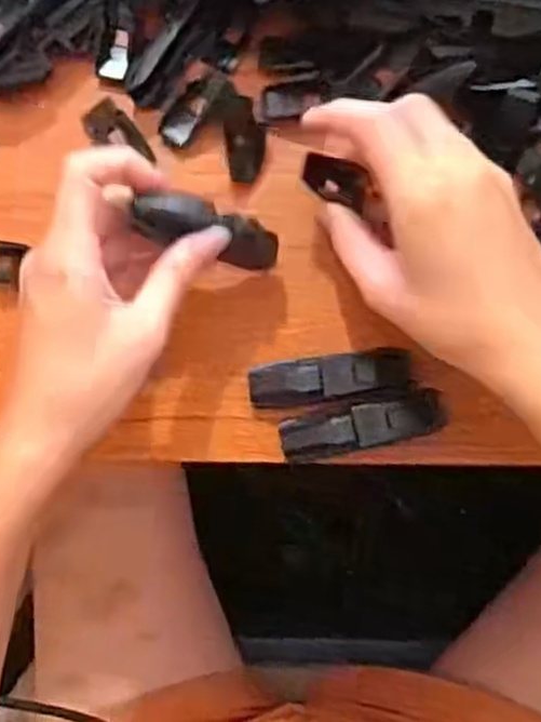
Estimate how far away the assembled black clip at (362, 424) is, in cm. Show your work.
Endpoints: (280, 444), (445, 408)
True size ≈ 7.6 cm
Apparent size = √((445 - 280)² + (444 - 408)²) = 169 px
Focal length ≈ 850 px
Depth = focal length × true size / apparent size = 850 × 7.6 / 169 = 38.2 cm
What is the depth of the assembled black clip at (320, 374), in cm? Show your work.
Endpoints: (249, 390), (410, 365)
True size ≈ 7.5 cm
Apparent size = √((410 - 249)² + (390 - 365)²) = 163 px
Depth = focal length × true size / apparent size = 850 × 7.5 / 163 = 39.1 cm
